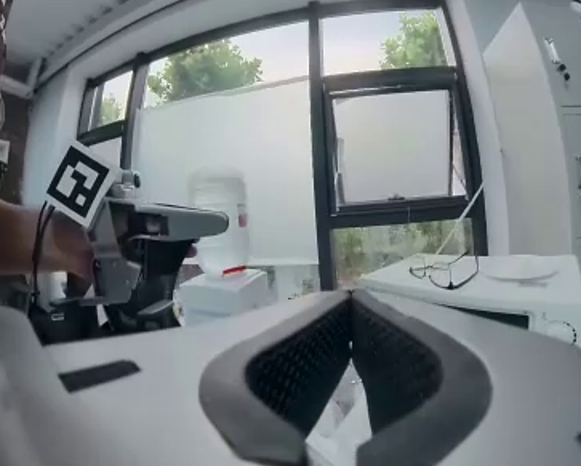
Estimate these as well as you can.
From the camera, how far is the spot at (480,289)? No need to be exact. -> Approx. 0.3 m.
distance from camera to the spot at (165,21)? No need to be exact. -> Approx. 1.4 m.
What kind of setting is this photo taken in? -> It is an indoor room with large dark-framed windows.
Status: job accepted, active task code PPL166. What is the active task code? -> It is PPL166.
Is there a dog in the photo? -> No, there is no dog in the photo.
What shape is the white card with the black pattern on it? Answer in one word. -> Square
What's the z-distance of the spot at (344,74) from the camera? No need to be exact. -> Approx. 1.2 m.
